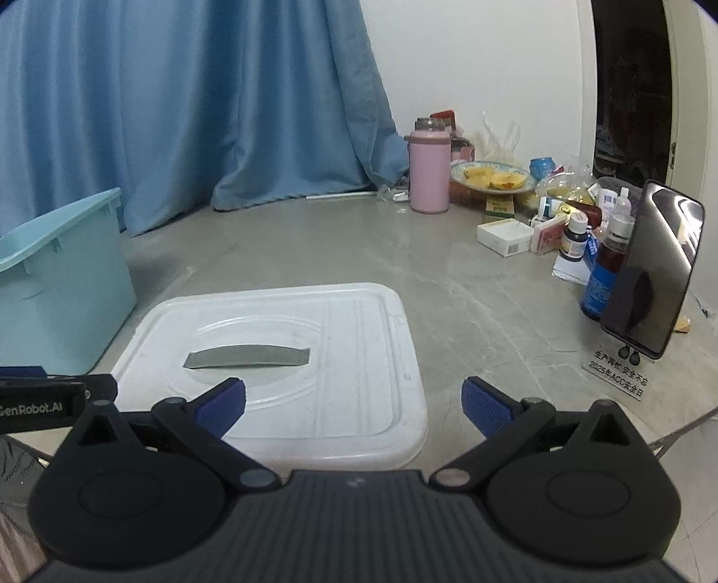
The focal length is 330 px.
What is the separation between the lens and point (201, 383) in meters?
0.273

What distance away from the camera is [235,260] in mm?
509

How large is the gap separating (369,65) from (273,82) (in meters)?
0.224

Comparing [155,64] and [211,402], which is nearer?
[211,402]

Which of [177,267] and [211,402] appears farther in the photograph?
[177,267]

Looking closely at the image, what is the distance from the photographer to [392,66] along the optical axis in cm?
67.1

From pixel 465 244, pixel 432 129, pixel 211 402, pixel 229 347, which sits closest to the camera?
pixel 211 402

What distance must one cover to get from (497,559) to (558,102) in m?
1.081

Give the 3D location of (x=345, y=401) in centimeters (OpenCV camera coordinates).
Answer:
(-0.8, 7.7, 25.0)

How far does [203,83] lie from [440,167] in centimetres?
57.1

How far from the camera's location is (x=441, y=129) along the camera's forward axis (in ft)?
1.803

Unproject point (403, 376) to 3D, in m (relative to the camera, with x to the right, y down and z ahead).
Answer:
(0.038, 0.060, 0.264)

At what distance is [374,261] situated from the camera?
46.9 centimetres

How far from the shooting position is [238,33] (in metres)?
0.559

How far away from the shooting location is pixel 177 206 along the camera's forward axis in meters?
0.726

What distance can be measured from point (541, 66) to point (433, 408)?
37.98 inches

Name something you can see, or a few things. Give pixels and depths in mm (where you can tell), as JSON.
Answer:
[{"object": "black phone", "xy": [653, 269]}, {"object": "small white cardboard box", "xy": [505, 237], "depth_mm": 460}, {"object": "blue label", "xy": [604, 274], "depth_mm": 293}, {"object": "tall pink metal flask", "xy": [430, 168], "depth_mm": 582}]

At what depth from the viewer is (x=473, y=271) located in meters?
0.430
